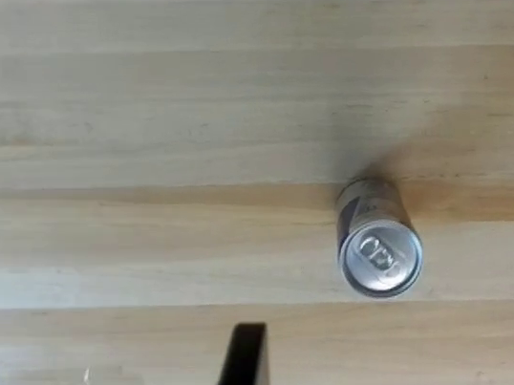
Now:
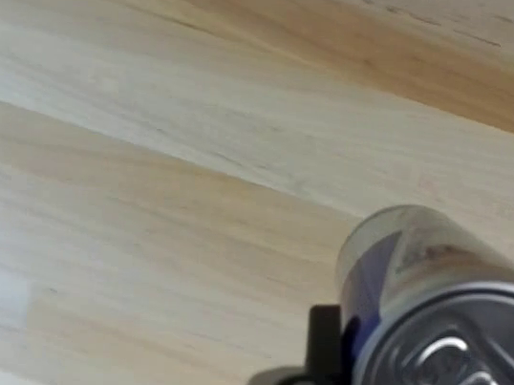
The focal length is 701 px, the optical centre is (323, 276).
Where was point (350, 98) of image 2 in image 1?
[446, 233]
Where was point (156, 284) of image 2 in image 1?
[354, 384]
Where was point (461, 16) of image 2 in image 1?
[500, 166]
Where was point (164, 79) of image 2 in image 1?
[328, 259]
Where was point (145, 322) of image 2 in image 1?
out of view
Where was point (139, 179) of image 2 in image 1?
[327, 322]
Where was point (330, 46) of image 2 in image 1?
[425, 207]
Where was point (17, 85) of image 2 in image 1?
[238, 292]
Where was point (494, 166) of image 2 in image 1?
out of view
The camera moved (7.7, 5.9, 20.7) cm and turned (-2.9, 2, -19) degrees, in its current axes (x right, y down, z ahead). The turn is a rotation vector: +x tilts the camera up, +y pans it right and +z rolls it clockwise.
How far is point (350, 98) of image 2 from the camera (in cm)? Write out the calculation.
Same point in image 1: (446, 233)
Lens distortion: small
Without the rotation = (446, 233) rotated by (2.9, -2, 19) degrees = (435, 237)
Disparity in y = 237 − 98 = 139 px
Pixels from centre = 237 − 276 = -39 px
Depth = (focal length × move down − pixels from centre × move ahead) / disparity = (701 × 5.9 − (-39) × 20.7) / 139 = (4135.9 − (-807.3)) / 139 = 4943.2 / 139 = 35.6 cm
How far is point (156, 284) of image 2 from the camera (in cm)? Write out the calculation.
Same point in image 1: (354, 384)
Lens distortion: small
Without the rotation = (354, 384) rotated by (2.9, -2, 19) degrees = (299, 349)
Disparity in x = 299 − 156 = 143 px
Pixels from centre = 299 − 323 = -24 px
Depth = (focal length × move right − pixels from centre × move ahead) / disparity = (701 × 7.7 − (-24) × 20.7) / 143 = (5397.7 − (-496.8)) / 143 = 5894.5 / 143 = 41.2 cm
